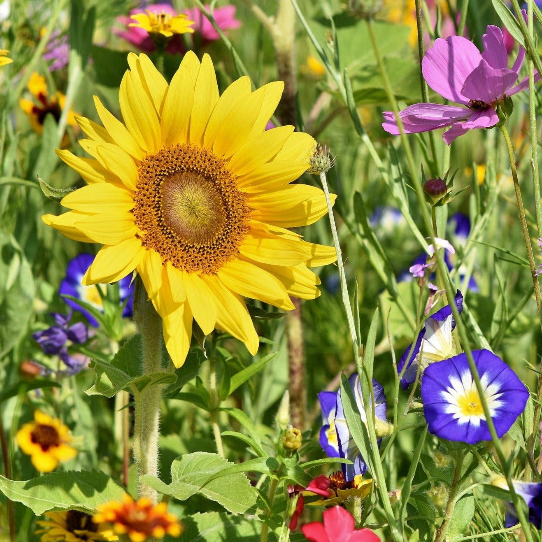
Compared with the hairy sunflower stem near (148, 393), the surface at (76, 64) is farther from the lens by 18.0 centimeters.
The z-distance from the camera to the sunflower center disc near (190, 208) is 47.9 centimeters.
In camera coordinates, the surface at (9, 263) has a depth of 60.4 centimeters.
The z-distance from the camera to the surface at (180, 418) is 66.8 centimeters.
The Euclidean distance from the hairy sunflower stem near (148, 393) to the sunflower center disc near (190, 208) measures 8.9 centimeters.
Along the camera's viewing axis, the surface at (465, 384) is 43.7 centimeters out.
